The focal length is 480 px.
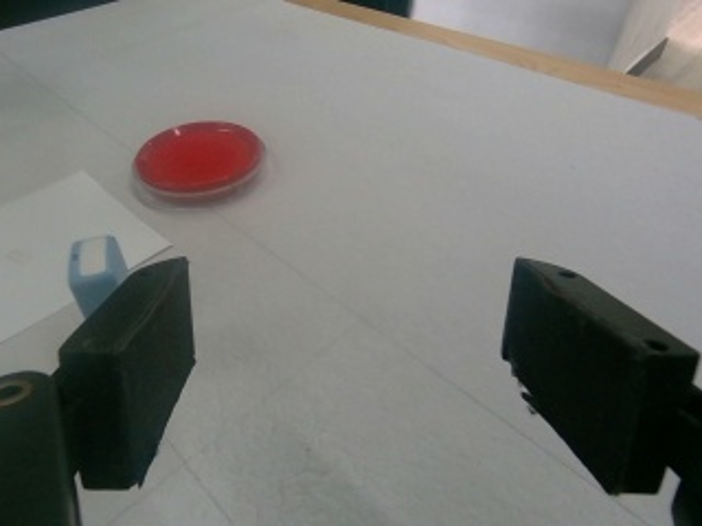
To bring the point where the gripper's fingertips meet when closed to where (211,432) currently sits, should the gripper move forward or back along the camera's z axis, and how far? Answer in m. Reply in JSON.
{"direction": "forward", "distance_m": 0.055}

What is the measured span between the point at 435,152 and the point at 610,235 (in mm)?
111

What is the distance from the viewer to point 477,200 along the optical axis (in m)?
0.276

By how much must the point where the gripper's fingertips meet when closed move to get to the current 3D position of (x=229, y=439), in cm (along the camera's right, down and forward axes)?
(-4.2, 5.5, 5.4)

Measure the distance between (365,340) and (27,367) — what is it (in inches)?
5.54

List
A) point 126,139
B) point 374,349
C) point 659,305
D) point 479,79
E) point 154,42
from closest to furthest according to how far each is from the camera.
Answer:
1. point 374,349
2. point 659,305
3. point 126,139
4. point 479,79
5. point 154,42

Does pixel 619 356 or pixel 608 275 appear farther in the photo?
pixel 608 275

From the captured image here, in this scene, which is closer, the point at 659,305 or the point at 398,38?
the point at 659,305

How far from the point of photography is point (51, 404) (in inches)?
2.32

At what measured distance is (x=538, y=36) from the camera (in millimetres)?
1594

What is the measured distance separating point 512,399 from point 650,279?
104 mm

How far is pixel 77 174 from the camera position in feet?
0.940

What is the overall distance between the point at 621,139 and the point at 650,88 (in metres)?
0.144

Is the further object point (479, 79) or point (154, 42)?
point (154, 42)

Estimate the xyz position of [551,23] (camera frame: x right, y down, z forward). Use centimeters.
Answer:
(62.7, -75.7, 155.7)

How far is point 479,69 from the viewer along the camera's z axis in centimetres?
41.1

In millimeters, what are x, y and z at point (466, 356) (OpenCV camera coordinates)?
(46, 38, 198)

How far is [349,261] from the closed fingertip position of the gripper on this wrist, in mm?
124

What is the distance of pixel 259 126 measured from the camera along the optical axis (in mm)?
335

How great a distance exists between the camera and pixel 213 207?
0.869ft

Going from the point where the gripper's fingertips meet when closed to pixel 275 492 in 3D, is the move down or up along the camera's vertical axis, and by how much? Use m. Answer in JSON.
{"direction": "down", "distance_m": 0.067}

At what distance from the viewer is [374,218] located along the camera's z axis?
0.261 m

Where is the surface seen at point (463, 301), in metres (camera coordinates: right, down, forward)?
(0.050, 0.017, 0.220)

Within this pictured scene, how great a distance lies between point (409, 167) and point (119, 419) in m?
0.255

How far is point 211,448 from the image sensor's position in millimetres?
164

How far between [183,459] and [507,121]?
29.8 centimetres

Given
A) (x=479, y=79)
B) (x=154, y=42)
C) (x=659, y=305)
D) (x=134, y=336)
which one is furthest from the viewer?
(x=154, y=42)
